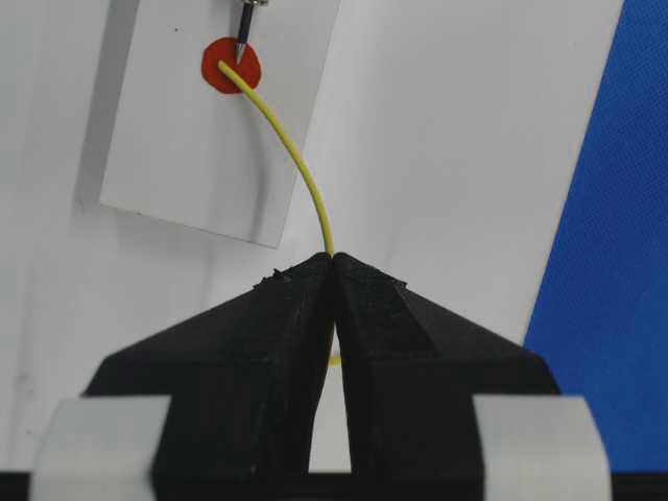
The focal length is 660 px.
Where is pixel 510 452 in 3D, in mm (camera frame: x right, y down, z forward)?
(18, 20, 64)

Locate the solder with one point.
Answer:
[303, 173]

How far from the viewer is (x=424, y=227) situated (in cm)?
22.3

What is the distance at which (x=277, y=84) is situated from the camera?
190mm

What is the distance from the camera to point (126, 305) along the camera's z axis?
0.217 meters

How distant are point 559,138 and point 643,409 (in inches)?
4.20

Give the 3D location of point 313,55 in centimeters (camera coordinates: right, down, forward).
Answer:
(-0.2, -5.4, 18.9)

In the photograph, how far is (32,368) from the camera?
0.717 ft

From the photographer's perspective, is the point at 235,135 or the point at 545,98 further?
the point at 545,98

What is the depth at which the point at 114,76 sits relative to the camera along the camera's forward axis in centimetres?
20.2

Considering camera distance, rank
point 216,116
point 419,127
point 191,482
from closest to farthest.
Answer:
point 191,482
point 216,116
point 419,127

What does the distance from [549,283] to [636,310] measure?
1.35 inches

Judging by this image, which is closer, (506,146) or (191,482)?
(191,482)

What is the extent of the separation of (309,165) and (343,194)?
0.015 meters

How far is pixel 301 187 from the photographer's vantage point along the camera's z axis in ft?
0.712

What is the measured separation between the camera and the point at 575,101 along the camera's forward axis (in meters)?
0.220

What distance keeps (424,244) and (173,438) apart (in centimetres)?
16.8

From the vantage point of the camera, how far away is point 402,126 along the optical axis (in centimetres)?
21.6
